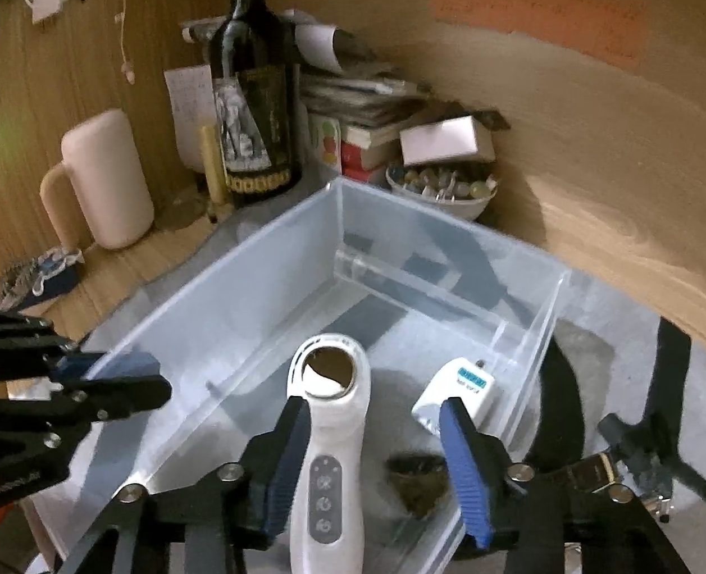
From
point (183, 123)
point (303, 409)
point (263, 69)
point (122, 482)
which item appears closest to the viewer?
point (303, 409)

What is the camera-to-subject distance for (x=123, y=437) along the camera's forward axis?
17.1cm

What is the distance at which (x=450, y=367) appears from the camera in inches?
6.56

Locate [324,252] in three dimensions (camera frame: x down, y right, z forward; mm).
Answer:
(-25, -21, 254)

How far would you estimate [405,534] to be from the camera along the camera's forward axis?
0.14 metres

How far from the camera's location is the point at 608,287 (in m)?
0.26

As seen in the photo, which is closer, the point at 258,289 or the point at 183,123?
the point at 258,289

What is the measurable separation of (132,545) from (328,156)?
0.34 metres

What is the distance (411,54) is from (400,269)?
0.854 feet

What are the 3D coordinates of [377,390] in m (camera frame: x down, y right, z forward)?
(0.061, 0.014, 0.200)

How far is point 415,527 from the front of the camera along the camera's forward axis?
14.0 cm

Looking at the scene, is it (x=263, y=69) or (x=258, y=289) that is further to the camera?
(x=263, y=69)

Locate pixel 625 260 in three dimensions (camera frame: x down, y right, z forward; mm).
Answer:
(-35, 280, 277)

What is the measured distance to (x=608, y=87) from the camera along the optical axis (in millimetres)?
208

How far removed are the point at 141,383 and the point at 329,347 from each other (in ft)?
0.32

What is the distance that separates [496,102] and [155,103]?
389 mm

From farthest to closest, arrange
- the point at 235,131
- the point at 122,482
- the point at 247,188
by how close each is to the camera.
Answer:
the point at 247,188, the point at 235,131, the point at 122,482

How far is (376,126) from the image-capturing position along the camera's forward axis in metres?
0.30

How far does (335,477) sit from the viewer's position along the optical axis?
141 mm

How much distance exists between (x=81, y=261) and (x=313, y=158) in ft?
0.92

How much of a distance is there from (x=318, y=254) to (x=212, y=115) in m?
0.25

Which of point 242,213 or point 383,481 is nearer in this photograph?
point 383,481

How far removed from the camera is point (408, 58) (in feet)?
1.07
